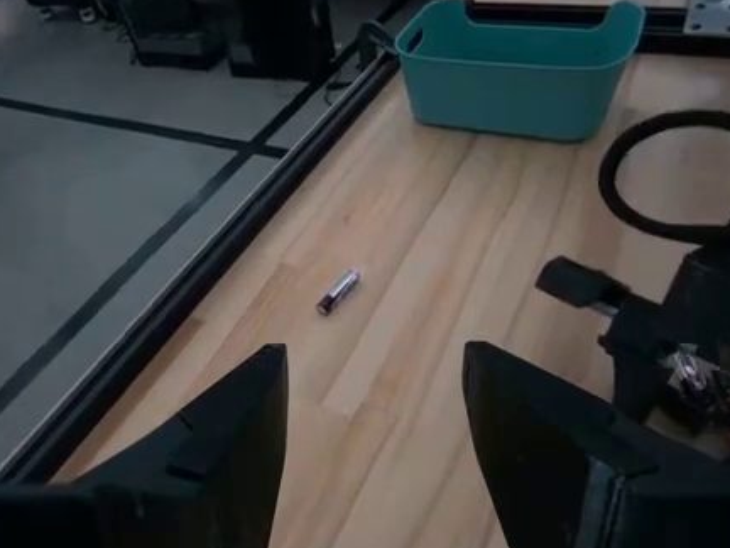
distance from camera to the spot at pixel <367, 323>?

Around 0.389 m.

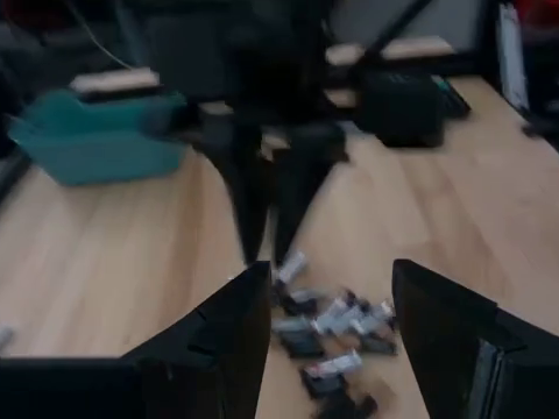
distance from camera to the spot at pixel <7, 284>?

Around 0.399 m.

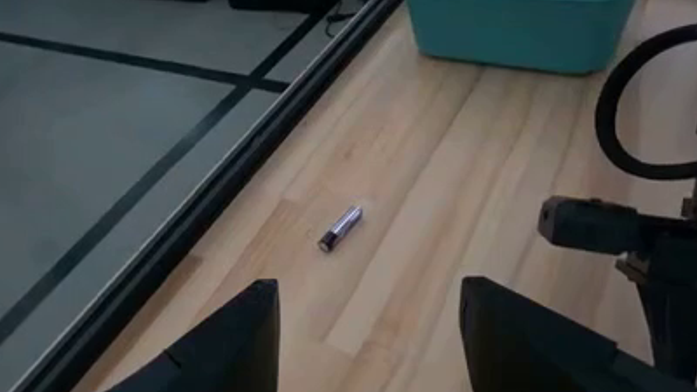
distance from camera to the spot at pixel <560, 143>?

Around 0.452 m.

